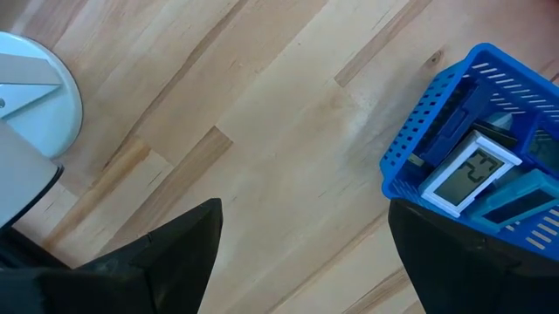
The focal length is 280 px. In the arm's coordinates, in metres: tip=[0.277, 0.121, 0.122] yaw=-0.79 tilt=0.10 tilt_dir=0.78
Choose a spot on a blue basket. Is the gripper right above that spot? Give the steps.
Blue basket: at (525, 94)
Going straight down, the gripper lands at: (294, 142)
Gap right in the image ≈ 0.158 m
Gap up in the image ≈ 0.040 m
Image right, in the arm's axes = (cos(yaw), sin(yaw)) = (cos(-0.79), sin(-0.79)) = (0.704, -0.710)
Image up, in the arm's axes = (-sin(yaw), cos(yaw)) = (0.710, 0.704)
Move = gap right · image right + gap up · image up = 0.158 · (0.704, -0.710) + 0.040 · (0.710, 0.704) = (0.140, -0.084) m
New position = tip + move = (0.277, 0.121) + (0.140, -0.084) = (0.417, 0.037) m
Distance to move = √(0.140² + (-0.084)²) = 0.163 m
Lined up (within 0.02 m)? 0.163 ≥ 0.02, so no
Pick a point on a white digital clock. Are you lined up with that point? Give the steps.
White digital clock: at (480, 160)
Going straight down, the gripper lands at: (294, 142)
Gap right in the image ≈ 0.135 m
Gap up in the image ≈ -0.007 m
Image right, in the arm's axes = (cos(yaw), sin(yaw)) = (cos(-0.79), sin(-0.79)) = (0.704, -0.710)
Image up, in the arm's axes = (-sin(yaw), cos(yaw)) = (0.710, 0.704)
Move = gap right · image right + gap up · image up = 0.135 · (0.704, -0.710) + (-0.007) · (0.710, 0.704) = (0.090, -0.101) m
New position = tip + move = (0.277, 0.121) + (0.090, -0.101) = (0.367, 0.020) m
Distance to move = √(0.090² + (-0.101)²) = 0.135 m
Lined up (within 0.02 m)? 0.135 ≥ 0.02, so no
